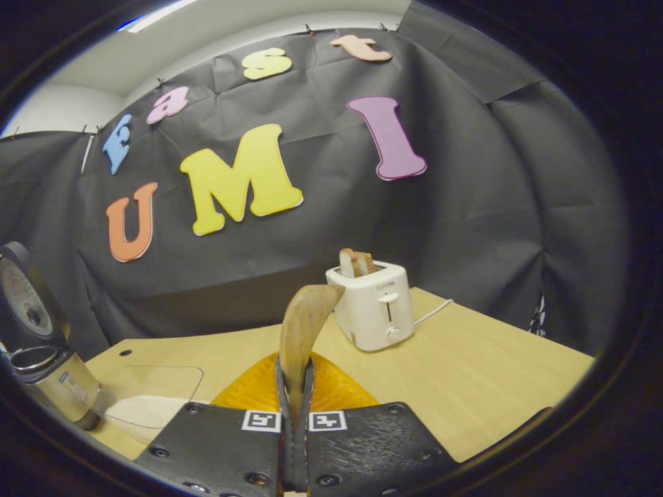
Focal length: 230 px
Quick one: depth of the toaster located at [369, 310]? Depth: 37.6 cm.
What distance is point [376, 164] from the camera at? 57.6 cm from the camera.
Tell me the distance between the camera and point [409, 129]. Depth: 56.0 cm.
Say the depth of point [215, 173]. It's 59.7 cm away.
What's the depth to point [342, 340]? It's roughly 45.7 cm from the lens.
